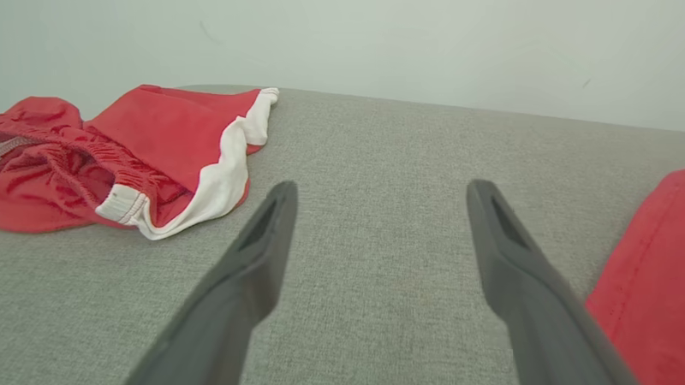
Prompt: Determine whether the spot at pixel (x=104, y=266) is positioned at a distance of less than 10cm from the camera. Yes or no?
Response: No.

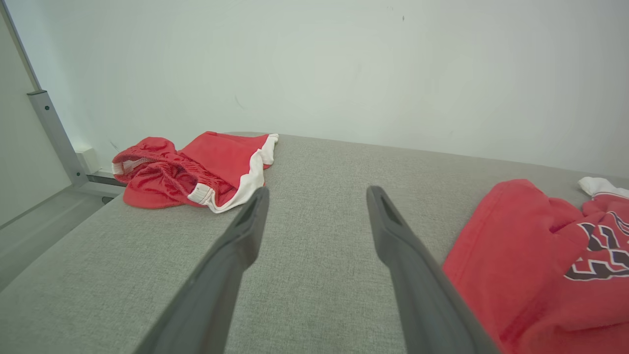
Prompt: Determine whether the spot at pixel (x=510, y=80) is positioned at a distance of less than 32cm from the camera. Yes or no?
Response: No.

